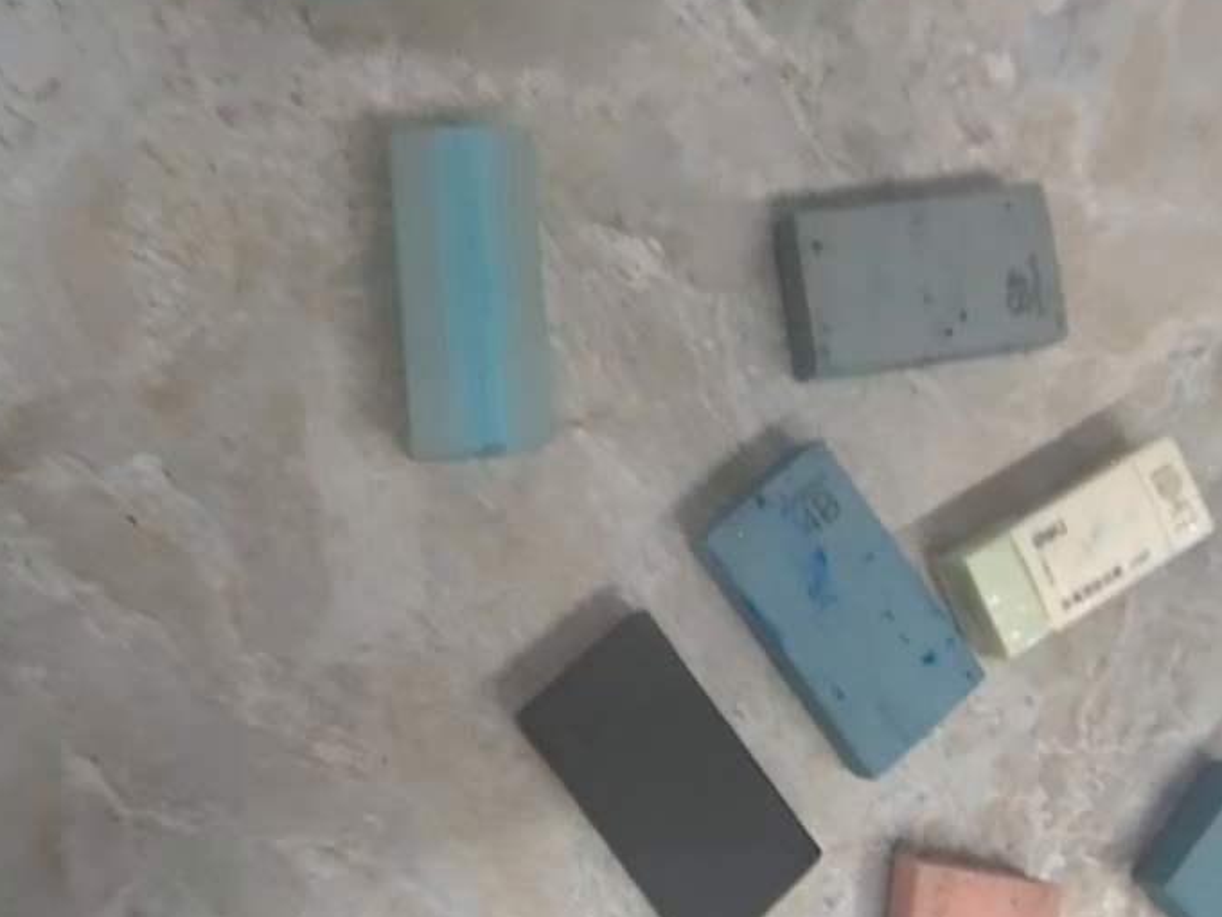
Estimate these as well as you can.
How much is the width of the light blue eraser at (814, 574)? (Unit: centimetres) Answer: 2.6
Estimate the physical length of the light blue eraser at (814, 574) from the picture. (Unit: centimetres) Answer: 4.4
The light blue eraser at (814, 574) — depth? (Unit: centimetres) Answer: 18.6
